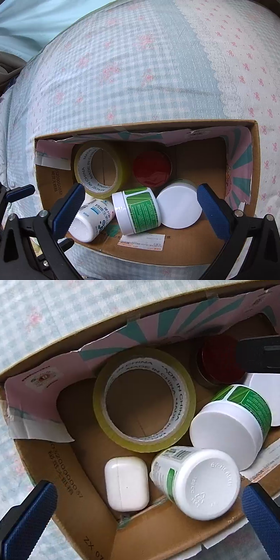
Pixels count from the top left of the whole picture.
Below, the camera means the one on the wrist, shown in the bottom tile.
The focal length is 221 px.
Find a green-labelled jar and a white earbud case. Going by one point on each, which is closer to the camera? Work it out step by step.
Green-labelled jar: pixel (232, 426), depth ≈ 17.0 cm
White earbud case: pixel (126, 483), depth ≈ 21.2 cm
Depths: 17.0 < 21.2
Closer to the camera: green-labelled jar
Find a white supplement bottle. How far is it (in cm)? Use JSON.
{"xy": [195, 483], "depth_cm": 13.4}
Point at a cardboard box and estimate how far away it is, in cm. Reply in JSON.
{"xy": [93, 545], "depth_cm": 14.9}
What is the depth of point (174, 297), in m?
0.14
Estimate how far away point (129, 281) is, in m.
0.23
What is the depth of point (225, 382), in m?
0.21
